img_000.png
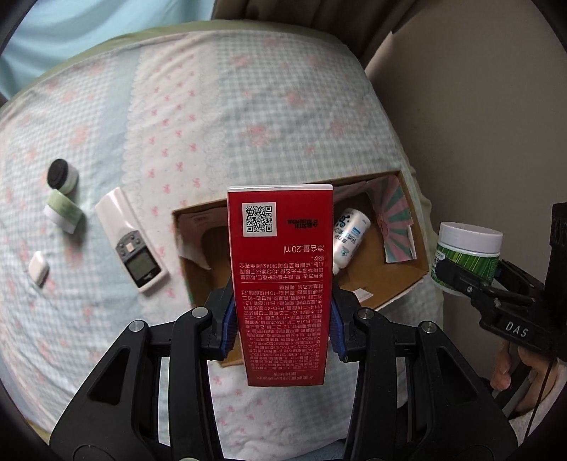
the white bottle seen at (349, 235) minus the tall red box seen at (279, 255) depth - 8.7 inches.
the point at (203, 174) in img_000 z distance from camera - 12.5 inches.
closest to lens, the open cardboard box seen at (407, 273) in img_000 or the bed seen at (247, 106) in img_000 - The open cardboard box.
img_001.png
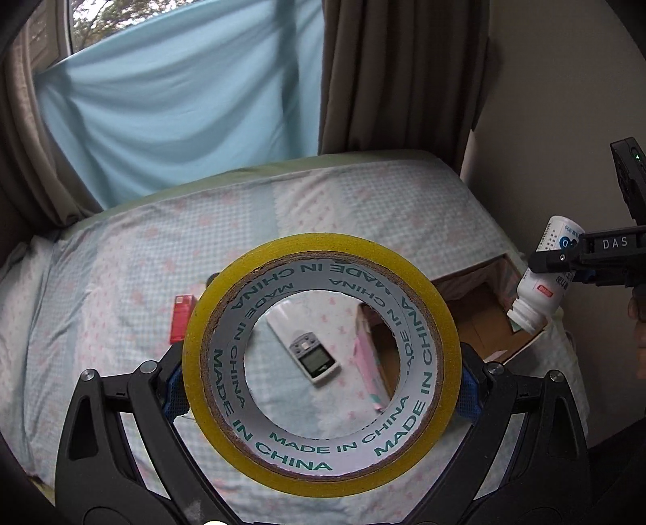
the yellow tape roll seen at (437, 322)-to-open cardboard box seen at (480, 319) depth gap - 13.1 inches.
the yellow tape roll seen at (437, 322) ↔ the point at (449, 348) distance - 0.4 inches.
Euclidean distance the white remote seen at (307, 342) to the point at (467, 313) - 12.5 inches.
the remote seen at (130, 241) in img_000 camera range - 10.3 inches.
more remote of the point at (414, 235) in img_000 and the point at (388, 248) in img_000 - The point at (388, 248) in img_000.
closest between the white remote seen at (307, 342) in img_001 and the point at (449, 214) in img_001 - The white remote seen at (307, 342) in img_001.
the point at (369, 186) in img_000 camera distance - 13.2 inches.
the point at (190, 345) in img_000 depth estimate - 2.3 inches.
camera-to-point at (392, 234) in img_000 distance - 12.7 inches.
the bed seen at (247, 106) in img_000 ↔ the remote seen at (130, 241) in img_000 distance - 11.8 inches.
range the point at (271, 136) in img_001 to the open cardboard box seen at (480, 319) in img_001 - 36.7 inches.
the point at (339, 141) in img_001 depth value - 31.5 inches.
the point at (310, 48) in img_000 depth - 17.3 inches.
